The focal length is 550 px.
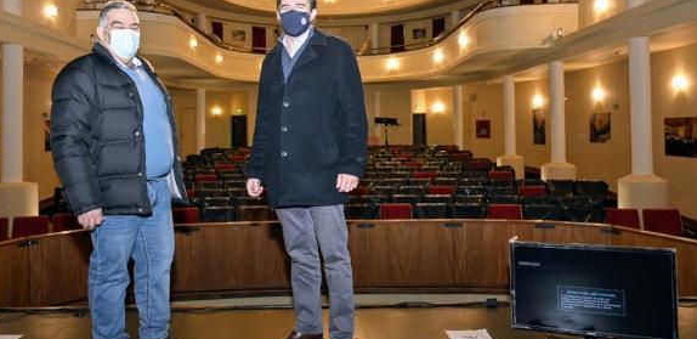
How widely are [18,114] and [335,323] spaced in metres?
9.53

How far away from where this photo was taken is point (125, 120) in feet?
8.37

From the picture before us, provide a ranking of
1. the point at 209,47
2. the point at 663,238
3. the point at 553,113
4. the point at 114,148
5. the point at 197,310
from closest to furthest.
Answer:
the point at 114,148 → the point at 197,310 → the point at 663,238 → the point at 553,113 → the point at 209,47

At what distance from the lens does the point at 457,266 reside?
6291 mm

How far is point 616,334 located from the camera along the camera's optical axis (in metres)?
2.79

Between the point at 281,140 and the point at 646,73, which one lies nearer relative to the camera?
the point at 281,140

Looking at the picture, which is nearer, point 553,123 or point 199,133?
point 553,123

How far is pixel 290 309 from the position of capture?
11.8ft

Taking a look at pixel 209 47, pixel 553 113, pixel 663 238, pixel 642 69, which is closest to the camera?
pixel 663 238

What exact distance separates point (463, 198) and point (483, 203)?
0.48 meters

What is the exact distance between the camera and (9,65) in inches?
381

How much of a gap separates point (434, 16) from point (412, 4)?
2.18m

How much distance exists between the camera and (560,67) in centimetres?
1376

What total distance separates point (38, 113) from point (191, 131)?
11.1 meters

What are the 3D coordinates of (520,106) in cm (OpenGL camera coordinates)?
(654, 241, -2139)

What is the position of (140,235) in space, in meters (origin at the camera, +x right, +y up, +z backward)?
(-1.04, -0.33, -2.73)

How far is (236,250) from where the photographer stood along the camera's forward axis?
6.18m

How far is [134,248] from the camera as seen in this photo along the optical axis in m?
2.76

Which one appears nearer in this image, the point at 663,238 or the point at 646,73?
the point at 663,238

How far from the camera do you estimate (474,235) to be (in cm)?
627

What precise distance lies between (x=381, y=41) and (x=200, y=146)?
1033 cm

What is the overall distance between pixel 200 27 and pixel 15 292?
20.1 m

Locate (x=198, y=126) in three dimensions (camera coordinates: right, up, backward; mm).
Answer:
(-5778, 1635, -21196)
